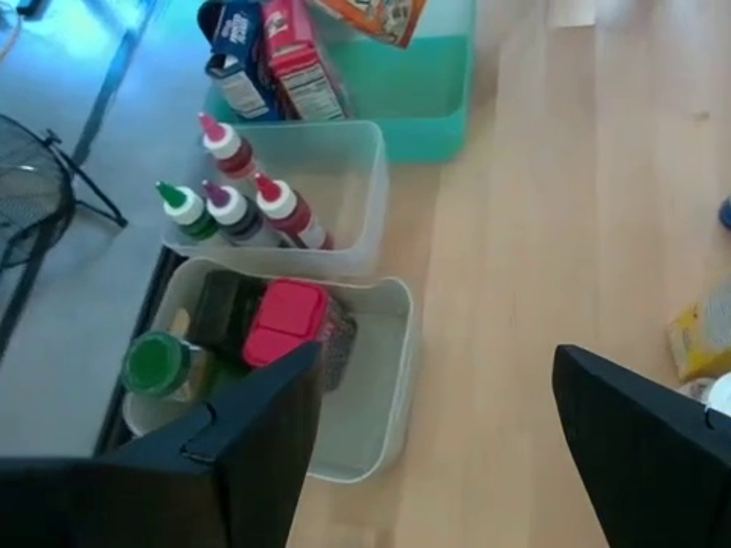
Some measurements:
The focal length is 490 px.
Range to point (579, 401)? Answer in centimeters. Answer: 9.1 centimeters
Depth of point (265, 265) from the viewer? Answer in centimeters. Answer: 41.2 centimeters
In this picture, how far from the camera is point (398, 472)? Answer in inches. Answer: 14.5 inches
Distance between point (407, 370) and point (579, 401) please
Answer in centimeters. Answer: 24.8 centimeters
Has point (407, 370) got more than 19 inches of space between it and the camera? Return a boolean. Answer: false
